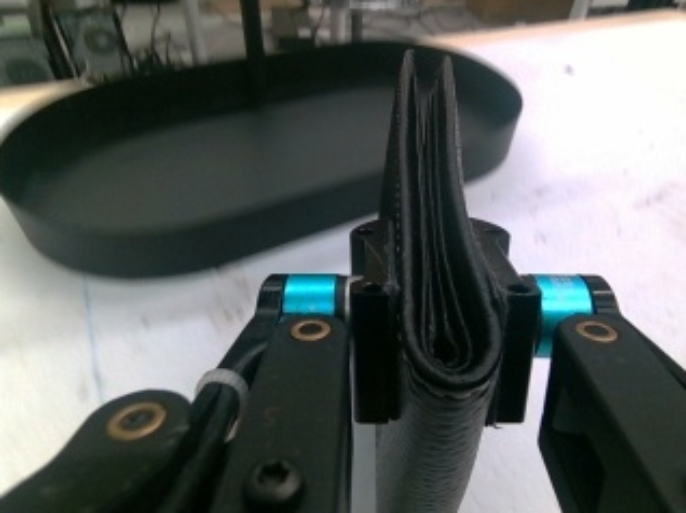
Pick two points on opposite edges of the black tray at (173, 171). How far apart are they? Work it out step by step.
Real size ≈ 28.4 cm
Edge pixels: (9, 202), (519, 111)
Size in the image = √((519 − 9)² + (202 − 111)²) = 518 px
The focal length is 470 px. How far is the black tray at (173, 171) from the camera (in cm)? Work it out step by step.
Distance from the camera = focal length × real size / size in the image = 470 × 28.4 / 518 = 25.8 cm
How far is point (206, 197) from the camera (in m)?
0.249
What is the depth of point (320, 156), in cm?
28.4
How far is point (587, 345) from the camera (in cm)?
7.1
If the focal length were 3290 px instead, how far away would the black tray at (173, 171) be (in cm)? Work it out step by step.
Distance from the camera = focal length × real size / size in the image = 3290 × 28.4 / 518 = 180.4 cm
